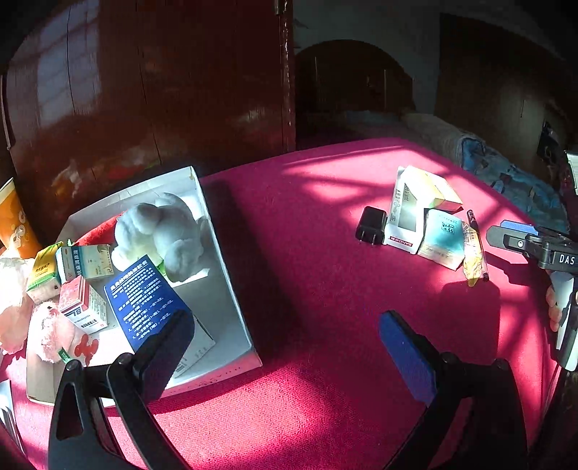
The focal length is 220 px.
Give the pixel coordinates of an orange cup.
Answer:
[11, 216]

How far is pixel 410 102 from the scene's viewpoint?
1.98 m

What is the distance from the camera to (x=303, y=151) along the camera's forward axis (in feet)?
1.40

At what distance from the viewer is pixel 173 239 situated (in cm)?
18.3

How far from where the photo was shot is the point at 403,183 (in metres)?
0.28

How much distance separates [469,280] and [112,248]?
422mm

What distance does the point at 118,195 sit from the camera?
0.909 feet

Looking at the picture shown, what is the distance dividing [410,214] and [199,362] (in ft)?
0.84

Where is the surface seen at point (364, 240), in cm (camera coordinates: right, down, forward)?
(8.6, -0.4, 23.6)

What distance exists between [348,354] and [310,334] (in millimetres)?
35

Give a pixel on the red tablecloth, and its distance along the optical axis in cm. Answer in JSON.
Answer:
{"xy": [307, 289], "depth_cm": 19.7}

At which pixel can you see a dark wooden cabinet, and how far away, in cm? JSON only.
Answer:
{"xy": [144, 90], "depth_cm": 22.4}

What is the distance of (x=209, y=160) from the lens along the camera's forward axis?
0.36m

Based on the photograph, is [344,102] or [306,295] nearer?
[306,295]

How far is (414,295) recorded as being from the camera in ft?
0.60

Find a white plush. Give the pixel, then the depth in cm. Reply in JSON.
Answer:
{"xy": [158, 231], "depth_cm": 17.9}

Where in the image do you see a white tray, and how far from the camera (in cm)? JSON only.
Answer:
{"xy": [226, 274], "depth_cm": 16.1}

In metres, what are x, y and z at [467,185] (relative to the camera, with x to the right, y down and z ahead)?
(0.375, -0.123, 0.337)

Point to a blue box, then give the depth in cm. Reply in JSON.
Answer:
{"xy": [148, 300], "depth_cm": 12.8}

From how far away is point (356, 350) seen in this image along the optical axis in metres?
0.15

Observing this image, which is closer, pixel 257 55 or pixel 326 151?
pixel 257 55

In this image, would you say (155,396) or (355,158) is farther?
(355,158)

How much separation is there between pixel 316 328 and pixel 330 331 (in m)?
0.01
